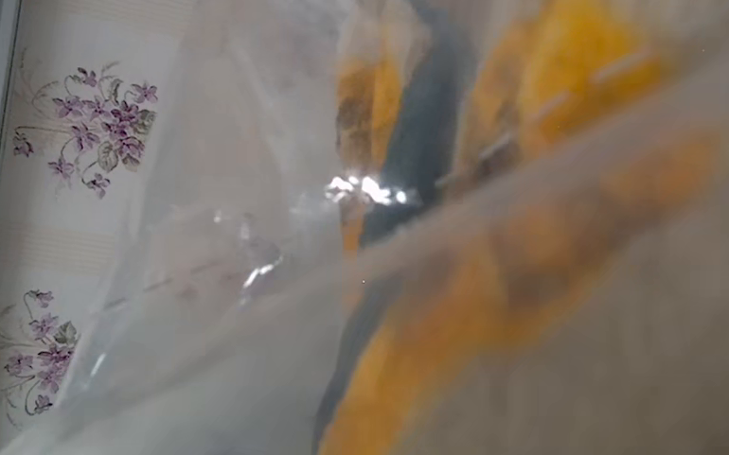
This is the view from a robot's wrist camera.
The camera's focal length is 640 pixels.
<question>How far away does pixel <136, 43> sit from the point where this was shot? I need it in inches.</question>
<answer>Estimated at 24.1 inches.</answer>
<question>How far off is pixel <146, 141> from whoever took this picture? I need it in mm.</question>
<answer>I'd say 618 millimeters.</answer>
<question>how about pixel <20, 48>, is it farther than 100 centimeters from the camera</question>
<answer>no</answer>
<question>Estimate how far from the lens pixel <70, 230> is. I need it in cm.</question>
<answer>60.2 centimeters.</answer>
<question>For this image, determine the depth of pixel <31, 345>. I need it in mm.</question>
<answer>Looks like 595 millimeters.</answer>
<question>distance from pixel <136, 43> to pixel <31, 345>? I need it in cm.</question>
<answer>~29.2 centimeters</answer>
